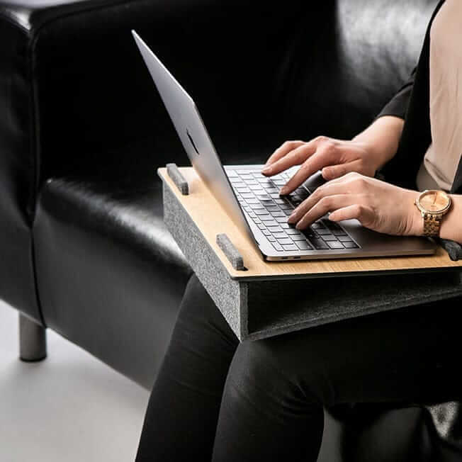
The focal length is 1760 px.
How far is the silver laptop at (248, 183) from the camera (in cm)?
210.3
